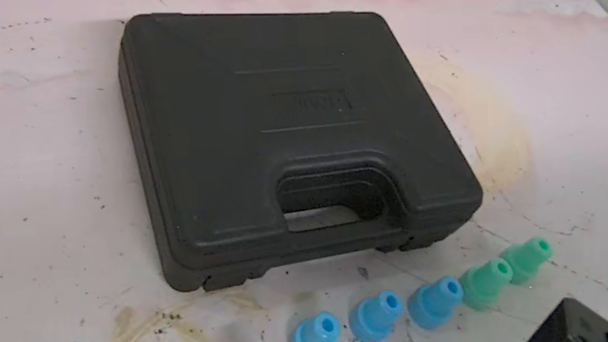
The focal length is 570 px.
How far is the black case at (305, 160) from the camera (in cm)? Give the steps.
Real span ≈ 18.2 cm
Edge pixels: (275, 14), (325, 255)
Span in the image = sqrt((325 - 275)^2 + (255 - 14)^2) = 246 px
Distance = focal length * real span / span in the image = 570 * 18.2 / 246 = 42.2 cm
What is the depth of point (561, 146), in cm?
56.2
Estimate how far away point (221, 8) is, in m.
0.547
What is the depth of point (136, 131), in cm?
40.6
